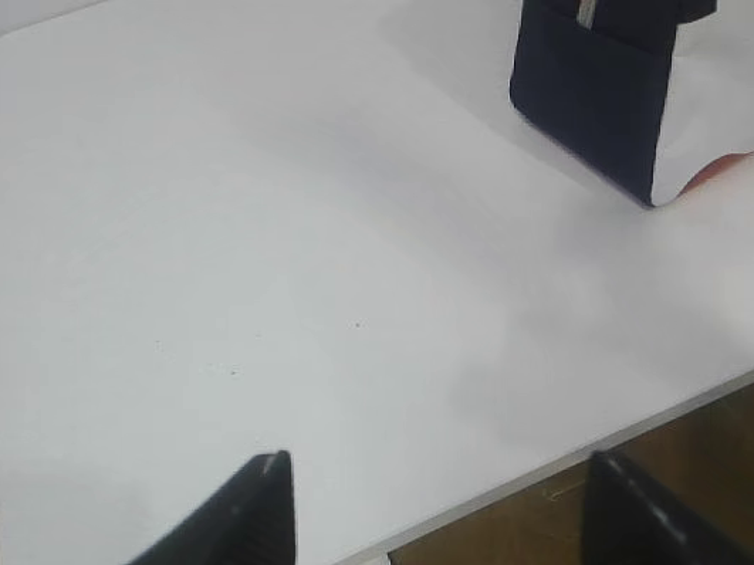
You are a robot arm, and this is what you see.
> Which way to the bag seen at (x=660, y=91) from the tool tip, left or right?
Right
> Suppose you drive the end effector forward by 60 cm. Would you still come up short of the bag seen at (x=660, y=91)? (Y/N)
N
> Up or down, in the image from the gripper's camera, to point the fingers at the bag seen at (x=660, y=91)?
Up
